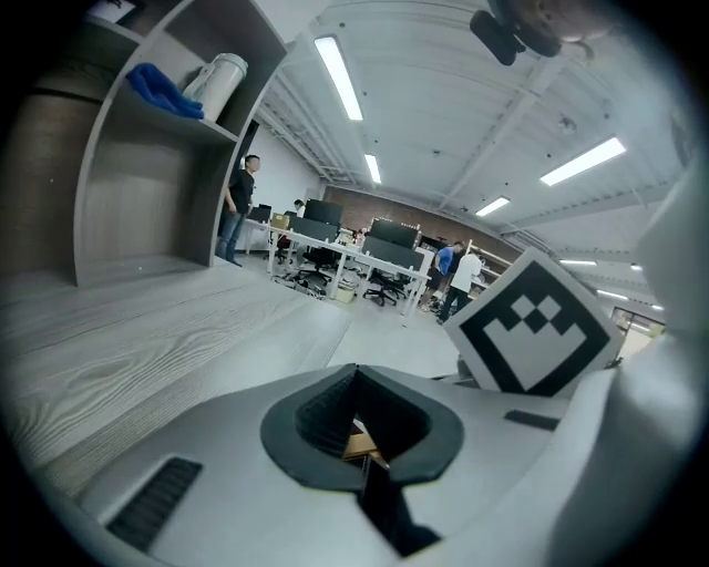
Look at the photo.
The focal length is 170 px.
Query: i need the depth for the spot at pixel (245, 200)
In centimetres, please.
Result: approximately 195.6 centimetres
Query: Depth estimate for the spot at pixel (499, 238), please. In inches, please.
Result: approximately 153.1 inches
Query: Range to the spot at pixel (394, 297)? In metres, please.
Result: approximately 3.585 metres
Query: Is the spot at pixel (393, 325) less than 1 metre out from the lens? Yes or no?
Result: no
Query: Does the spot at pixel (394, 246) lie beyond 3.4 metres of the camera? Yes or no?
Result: no
